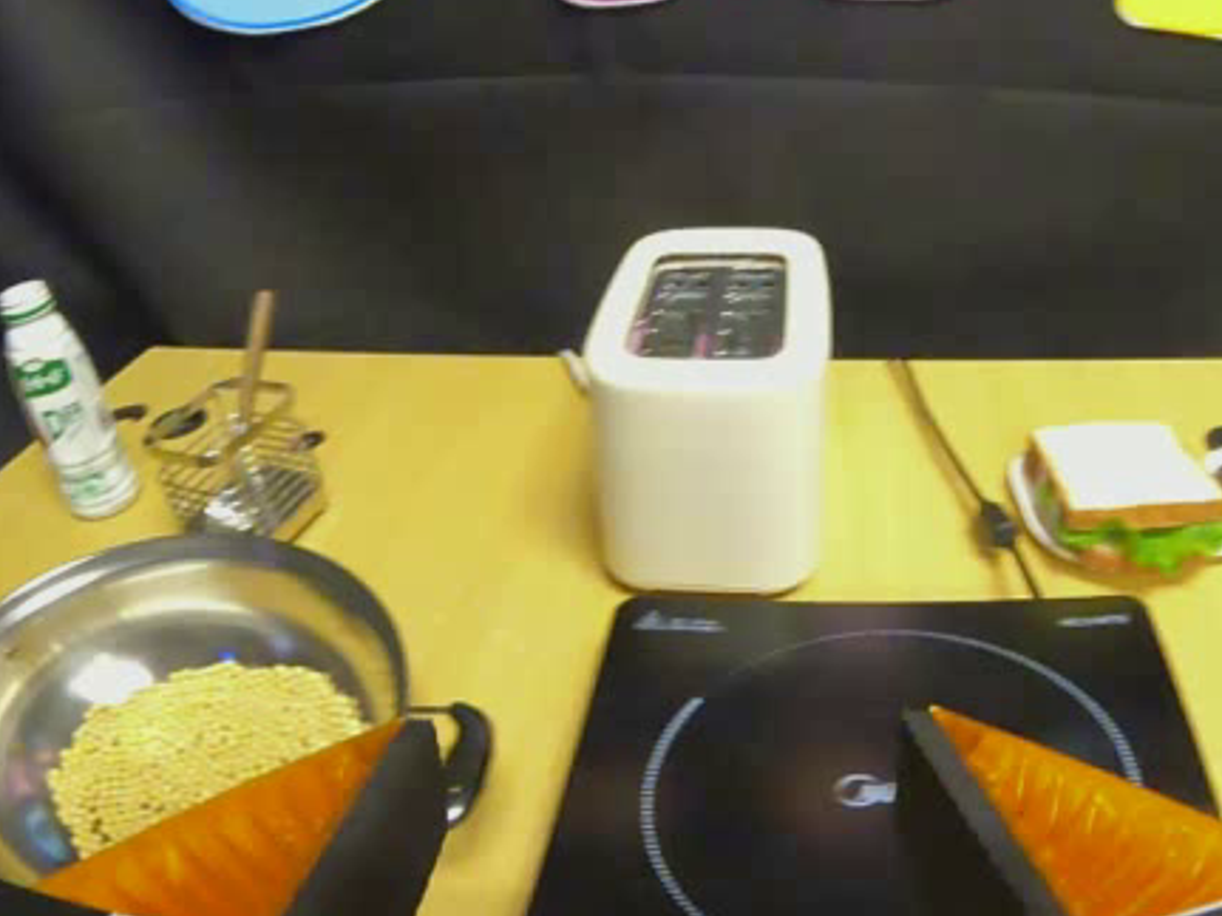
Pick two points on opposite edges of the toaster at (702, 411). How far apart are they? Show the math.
Real span ≈ 12.2 cm
Opposite edges: (591, 411), (829, 411)
Span in the image = 829 - 591 = 238 px
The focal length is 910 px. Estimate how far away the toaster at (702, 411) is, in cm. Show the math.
Depth = focal length · real span / span in the image = 910 · 12.2 / 238 = 46.6 cm
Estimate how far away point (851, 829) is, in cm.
30.6
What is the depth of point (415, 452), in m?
0.683
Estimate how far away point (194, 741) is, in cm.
38.4
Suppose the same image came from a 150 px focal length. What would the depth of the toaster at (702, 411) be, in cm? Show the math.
Depth = focal length · real span / span in the image = 150 · 12.2 / 238 = 7.7 cm
